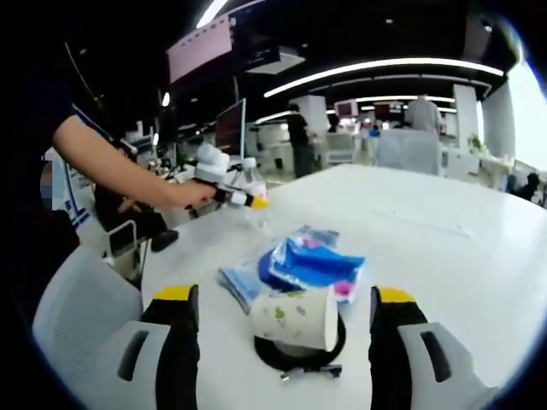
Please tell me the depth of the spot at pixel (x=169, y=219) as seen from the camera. 1.57 metres
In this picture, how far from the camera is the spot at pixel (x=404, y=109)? 2.32 metres
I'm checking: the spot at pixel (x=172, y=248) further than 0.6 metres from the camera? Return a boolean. false
